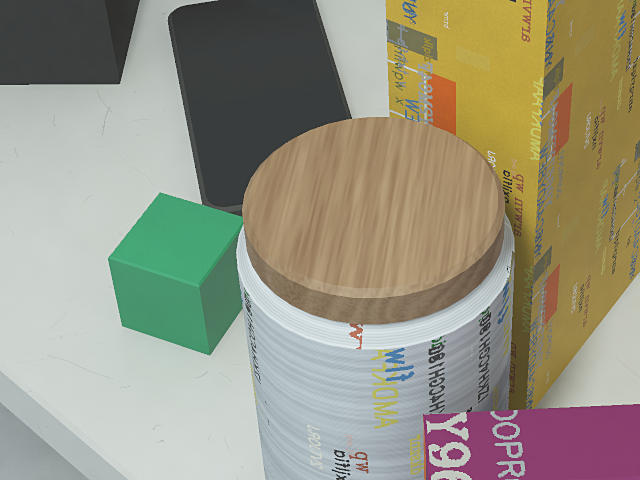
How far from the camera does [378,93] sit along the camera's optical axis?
2.380 ft

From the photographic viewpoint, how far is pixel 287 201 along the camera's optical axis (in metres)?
0.481

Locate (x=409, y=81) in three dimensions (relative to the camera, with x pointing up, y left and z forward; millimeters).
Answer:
(50, -29, 511)

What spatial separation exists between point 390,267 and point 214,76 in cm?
28.9

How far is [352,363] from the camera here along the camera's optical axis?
0.469 meters

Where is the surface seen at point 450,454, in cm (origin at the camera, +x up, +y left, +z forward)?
(-6.1, -3.7, 45.9)

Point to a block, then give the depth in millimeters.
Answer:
(179,273), 595 millimeters

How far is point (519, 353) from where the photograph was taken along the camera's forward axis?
1.851 feet

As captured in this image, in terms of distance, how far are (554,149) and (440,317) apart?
2.95 inches

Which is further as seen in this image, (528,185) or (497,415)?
(528,185)

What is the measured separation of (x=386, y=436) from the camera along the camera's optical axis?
49.2 centimetres

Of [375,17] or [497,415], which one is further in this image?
[375,17]

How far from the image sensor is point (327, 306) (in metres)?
0.460

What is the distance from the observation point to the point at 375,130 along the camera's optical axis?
1.647 ft

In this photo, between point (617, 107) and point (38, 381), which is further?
point (38, 381)

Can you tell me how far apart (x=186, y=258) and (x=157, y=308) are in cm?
2.5

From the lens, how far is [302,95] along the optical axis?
71.5 centimetres

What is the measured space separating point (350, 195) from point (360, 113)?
23.9 centimetres
